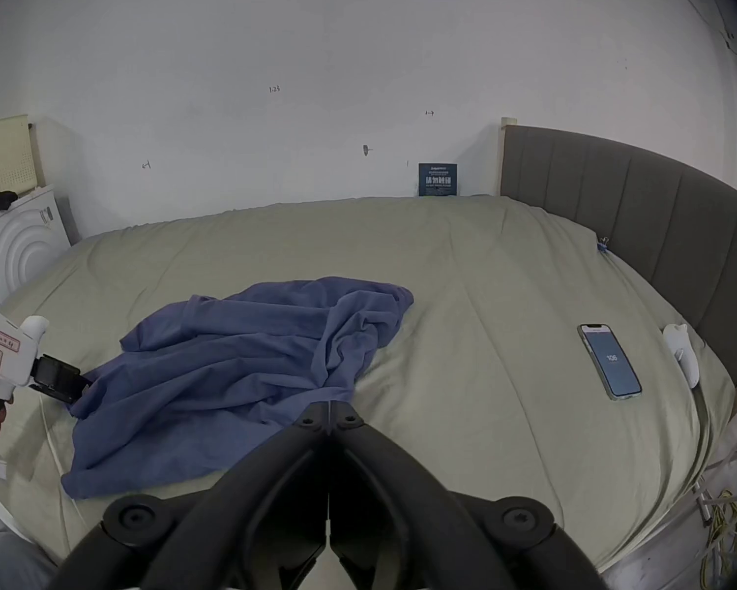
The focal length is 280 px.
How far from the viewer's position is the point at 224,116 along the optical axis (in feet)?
2.824

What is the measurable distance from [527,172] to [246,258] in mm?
976

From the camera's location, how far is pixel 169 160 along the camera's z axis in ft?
2.953

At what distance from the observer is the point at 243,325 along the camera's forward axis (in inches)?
13.57

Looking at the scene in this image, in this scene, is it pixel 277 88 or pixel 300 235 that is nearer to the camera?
pixel 300 235

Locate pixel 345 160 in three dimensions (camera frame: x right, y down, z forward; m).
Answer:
(-0.080, -0.544, 1.042)

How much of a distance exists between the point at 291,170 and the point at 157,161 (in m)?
0.629

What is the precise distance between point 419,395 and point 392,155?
1017 mm

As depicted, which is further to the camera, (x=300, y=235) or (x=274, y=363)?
(x=300, y=235)

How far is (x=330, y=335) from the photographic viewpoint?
1.108 ft

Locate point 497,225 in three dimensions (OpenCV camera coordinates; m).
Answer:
(0.360, -0.188, 0.712)

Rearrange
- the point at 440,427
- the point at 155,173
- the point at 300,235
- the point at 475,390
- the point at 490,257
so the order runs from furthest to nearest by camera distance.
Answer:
1. the point at 155,173
2. the point at 300,235
3. the point at 490,257
4. the point at 475,390
5. the point at 440,427

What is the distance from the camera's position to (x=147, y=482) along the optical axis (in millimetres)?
169

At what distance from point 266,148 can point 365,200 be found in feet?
1.496

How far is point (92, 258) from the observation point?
63.0 centimetres

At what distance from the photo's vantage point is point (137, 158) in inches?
33.74

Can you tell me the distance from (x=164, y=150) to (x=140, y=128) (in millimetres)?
178

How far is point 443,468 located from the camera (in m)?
0.230

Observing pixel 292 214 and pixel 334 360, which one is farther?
pixel 292 214

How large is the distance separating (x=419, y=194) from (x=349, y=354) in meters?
1.000

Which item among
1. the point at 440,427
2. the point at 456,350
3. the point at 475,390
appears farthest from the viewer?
the point at 456,350

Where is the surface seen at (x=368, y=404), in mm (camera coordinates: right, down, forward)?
(2, 120, 292)

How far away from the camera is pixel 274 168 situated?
1.012 meters
